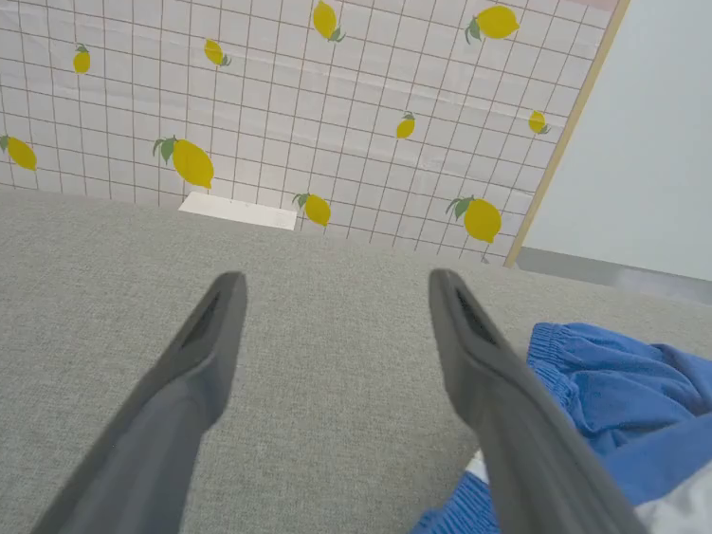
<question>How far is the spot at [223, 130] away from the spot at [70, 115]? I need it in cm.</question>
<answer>29.0</answer>
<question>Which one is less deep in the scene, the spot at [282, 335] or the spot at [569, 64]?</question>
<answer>spot at [282, 335]</answer>
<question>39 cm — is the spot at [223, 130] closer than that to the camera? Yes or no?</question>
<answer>no</answer>
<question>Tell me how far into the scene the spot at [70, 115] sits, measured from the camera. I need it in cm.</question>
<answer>81.2</answer>
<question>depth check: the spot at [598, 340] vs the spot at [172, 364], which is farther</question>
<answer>spot at [598, 340]</answer>
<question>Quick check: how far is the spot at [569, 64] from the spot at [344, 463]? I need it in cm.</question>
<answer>82.1</answer>
